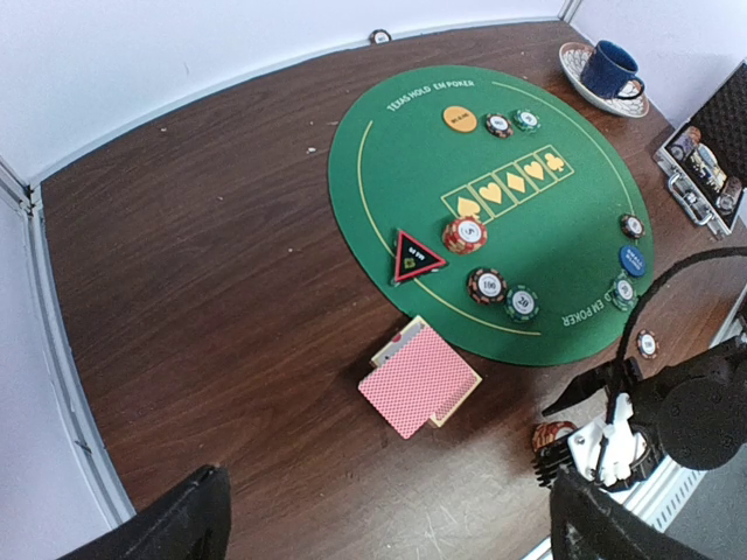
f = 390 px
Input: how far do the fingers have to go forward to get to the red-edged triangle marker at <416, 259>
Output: 33 centimeters.
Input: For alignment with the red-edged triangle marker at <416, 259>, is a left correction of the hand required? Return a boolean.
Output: False
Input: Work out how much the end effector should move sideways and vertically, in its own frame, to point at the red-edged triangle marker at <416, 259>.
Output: Right 3 centimeters and down 5 centimeters.
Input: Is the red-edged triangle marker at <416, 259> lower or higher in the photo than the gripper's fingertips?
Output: Higher.
